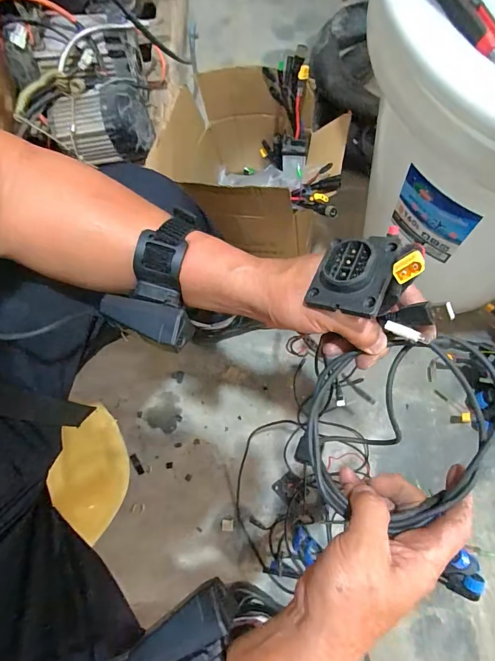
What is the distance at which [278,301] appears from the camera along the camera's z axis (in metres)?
0.273

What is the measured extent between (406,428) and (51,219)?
0.696m

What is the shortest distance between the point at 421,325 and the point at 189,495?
2.125 ft

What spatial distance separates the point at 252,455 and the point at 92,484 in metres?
0.310

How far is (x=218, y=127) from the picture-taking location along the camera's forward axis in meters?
0.659

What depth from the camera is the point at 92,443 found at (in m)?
0.578

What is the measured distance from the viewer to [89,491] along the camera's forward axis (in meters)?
0.545

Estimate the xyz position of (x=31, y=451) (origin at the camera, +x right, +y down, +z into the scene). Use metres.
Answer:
(-0.236, 0.137, 0.456)

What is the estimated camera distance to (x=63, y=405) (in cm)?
45.5

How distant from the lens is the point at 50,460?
47.8 cm

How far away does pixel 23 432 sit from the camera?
44.4 centimetres

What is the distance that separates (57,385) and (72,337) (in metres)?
0.060

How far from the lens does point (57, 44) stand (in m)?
0.805

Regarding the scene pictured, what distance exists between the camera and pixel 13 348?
0.406 m

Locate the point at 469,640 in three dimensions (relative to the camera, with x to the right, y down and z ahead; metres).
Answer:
(0.396, 0.548, 0.597)

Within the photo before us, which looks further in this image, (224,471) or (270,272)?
(224,471)

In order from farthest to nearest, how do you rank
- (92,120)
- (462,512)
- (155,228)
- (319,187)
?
(92,120) → (319,187) → (155,228) → (462,512)

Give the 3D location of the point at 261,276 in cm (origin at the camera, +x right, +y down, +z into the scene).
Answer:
(1.4, -3.9, 28.3)

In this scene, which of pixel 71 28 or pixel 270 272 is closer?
pixel 270 272

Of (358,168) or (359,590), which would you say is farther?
(358,168)

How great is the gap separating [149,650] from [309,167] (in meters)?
0.555

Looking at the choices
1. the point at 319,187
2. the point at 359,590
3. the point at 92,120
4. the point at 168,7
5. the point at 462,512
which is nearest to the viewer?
the point at 359,590
